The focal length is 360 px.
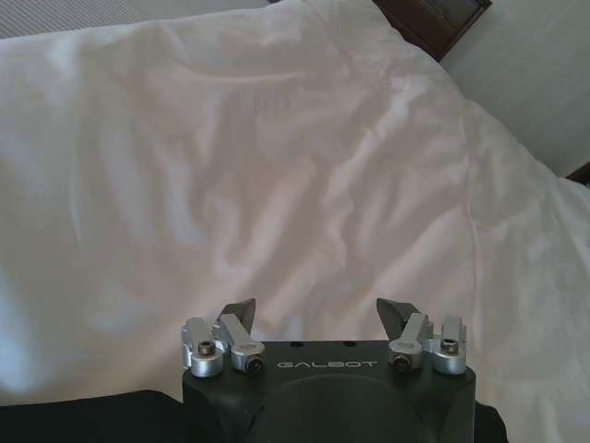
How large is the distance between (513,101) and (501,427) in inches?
128.81

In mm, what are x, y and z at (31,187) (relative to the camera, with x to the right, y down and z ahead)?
(-135, -20, 183)

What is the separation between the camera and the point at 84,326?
182mm

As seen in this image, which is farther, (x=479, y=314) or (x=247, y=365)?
(x=479, y=314)

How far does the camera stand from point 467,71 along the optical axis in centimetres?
287.6

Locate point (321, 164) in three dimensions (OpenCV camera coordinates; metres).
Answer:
(0.027, -0.070, 0.411)

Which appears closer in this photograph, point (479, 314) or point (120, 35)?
point (120, 35)

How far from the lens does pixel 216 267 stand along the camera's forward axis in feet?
0.81

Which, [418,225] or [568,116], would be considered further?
[568,116]

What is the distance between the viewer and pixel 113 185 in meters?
0.22

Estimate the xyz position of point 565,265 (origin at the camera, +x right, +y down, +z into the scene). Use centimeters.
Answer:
(50.0, 7.2, 67.2)

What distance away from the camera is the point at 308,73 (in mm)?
520

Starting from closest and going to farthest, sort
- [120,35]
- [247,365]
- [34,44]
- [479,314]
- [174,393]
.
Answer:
[247,365], [174,393], [34,44], [120,35], [479,314]

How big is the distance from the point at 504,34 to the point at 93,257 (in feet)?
10.86

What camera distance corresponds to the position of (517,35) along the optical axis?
8.713 ft

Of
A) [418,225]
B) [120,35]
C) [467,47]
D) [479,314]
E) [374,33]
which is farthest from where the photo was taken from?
[467,47]

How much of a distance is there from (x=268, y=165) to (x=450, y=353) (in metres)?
0.26

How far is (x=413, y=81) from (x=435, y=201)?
0.49 metres

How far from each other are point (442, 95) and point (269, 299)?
859 millimetres

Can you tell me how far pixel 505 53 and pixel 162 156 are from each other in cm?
325.0

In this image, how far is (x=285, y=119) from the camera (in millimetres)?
415

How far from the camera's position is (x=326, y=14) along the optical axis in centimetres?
80.8

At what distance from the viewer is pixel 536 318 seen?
47.2 centimetres
